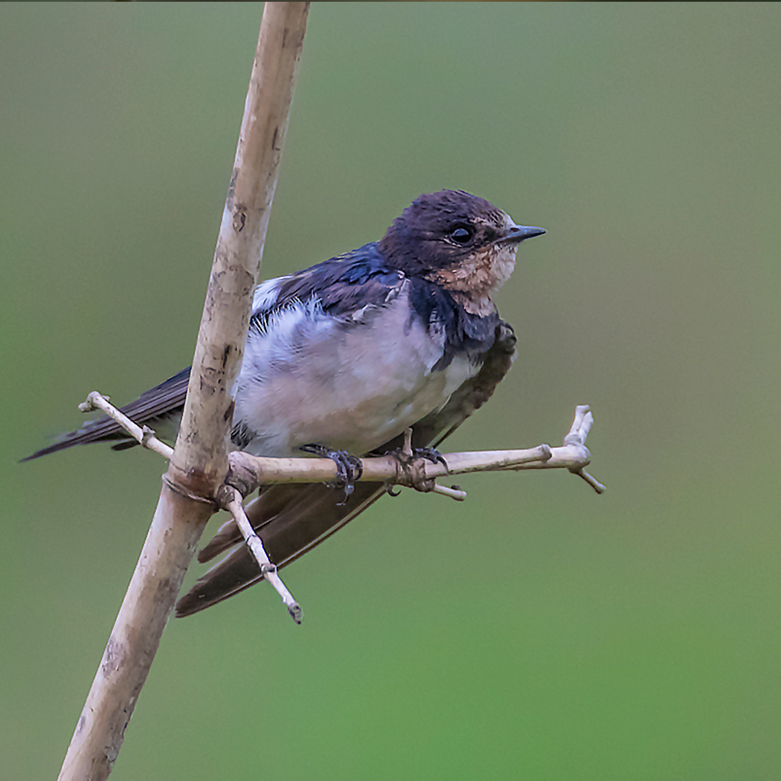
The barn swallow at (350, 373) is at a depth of 304 mm.
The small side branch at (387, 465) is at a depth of 306 mm.
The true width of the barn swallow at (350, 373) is 54 mm.
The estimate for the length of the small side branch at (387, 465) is 106 mm.
